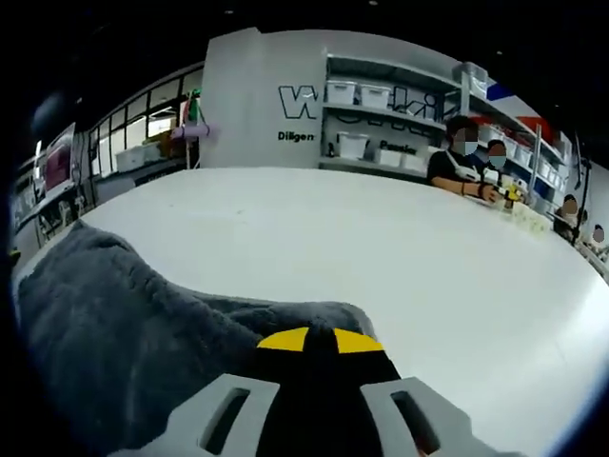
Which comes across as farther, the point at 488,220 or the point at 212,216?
the point at 488,220

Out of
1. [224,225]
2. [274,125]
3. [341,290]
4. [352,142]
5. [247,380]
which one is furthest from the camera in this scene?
[274,125]

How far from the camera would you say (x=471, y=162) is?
94.0 cm

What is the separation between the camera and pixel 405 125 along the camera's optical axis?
2.08 meters

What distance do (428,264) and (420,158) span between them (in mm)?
2013

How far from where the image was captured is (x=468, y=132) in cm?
83.4

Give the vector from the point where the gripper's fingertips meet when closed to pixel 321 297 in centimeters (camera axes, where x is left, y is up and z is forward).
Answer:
(0.7, 0.0, 5.5)

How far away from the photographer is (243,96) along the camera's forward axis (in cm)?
199.7

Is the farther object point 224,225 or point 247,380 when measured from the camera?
point 224,225

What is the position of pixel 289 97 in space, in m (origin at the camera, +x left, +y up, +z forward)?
(0.339, 1.771, 2.067)

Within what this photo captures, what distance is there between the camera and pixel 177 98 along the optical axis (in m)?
2.44

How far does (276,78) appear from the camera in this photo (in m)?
1.93

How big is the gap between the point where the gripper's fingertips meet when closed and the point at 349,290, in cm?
6.9

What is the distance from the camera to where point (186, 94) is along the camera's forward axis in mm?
2455

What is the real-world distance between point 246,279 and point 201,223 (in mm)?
185

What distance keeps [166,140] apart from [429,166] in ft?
9.83

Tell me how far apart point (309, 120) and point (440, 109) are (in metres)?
1.76

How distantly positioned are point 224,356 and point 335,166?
243.7cm

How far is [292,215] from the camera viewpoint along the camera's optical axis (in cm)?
35.6

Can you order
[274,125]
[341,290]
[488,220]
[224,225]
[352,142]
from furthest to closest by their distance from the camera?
[274,125] > [352,142] > [488,220] > [224,225] > [341,290]

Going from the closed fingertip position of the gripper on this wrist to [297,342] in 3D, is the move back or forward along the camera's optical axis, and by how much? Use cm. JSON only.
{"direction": "back", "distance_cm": 3.6}

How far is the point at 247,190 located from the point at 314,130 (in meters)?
2.14

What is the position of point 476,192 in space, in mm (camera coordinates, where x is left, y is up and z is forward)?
(-725, 208, 687)

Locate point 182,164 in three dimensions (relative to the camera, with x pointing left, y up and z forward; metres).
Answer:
(1.754, 0.970, 2.070)

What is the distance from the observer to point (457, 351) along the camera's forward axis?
0.393 ft

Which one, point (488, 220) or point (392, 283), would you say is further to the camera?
point (488, 220)

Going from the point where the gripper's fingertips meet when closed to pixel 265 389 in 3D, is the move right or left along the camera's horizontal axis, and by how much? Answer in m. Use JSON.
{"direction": "left", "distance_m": 0.030}
